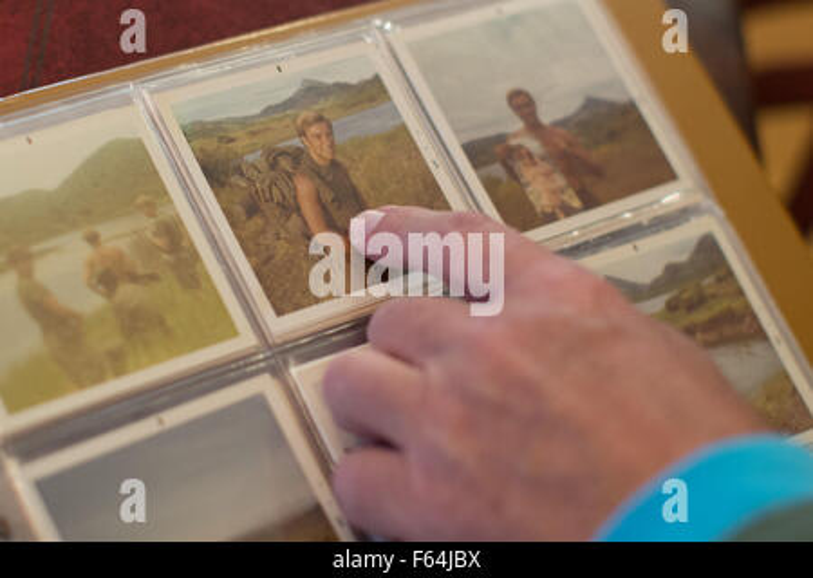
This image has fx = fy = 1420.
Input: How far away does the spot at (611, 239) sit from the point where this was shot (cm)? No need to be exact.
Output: 53
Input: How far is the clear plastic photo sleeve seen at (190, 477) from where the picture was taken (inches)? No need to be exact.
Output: 18
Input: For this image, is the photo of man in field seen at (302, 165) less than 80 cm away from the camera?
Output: yes
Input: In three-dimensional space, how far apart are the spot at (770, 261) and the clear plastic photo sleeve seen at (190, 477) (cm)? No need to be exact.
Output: 24
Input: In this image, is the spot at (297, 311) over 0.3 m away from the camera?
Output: yes
